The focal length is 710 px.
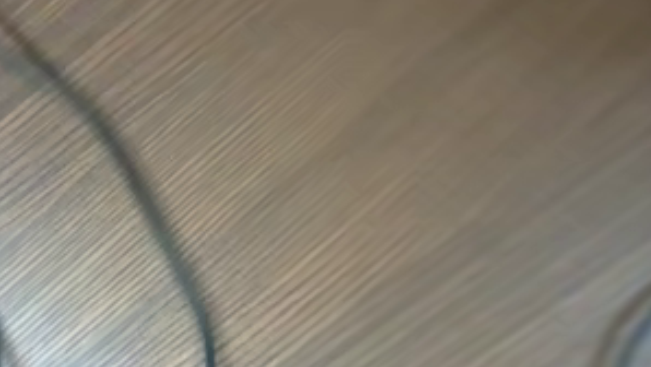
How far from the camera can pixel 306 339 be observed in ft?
0.845

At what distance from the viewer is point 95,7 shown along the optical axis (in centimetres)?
25.8

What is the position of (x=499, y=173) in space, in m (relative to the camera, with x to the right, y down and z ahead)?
(0.061, -0.003, 0.256)

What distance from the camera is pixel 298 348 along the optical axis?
0.258 metres

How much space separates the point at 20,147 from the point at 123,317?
0.075 m

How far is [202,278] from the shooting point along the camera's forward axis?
0.258 metres

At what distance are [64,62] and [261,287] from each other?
11.1 cm

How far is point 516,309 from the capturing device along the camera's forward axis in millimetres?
256

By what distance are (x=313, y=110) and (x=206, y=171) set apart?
0.147 ft

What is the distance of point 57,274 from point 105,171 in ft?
0.142

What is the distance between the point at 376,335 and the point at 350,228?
40 millimetres

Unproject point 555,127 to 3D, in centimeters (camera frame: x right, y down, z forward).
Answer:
(8.0, -1.9, 25.5)

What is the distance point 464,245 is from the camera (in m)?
0.256

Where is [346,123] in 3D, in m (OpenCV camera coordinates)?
(0.007, -0.021, 0.257)

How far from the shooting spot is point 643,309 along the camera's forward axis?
0.838 ft

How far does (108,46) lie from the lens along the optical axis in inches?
10.16

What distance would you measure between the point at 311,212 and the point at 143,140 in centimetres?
6.8

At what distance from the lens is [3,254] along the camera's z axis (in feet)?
0.851
